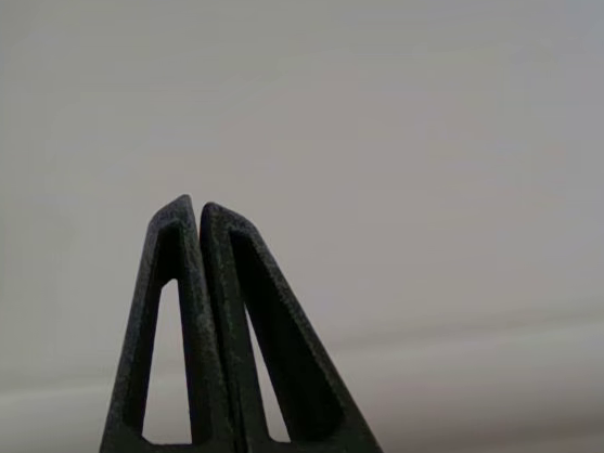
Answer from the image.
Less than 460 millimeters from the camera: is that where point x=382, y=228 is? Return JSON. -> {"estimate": true}
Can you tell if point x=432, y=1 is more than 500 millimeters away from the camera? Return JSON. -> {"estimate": false}
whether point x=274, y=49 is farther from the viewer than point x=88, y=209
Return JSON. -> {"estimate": true}
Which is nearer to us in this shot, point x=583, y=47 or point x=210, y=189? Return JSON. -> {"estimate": "point x=210, y=189"}
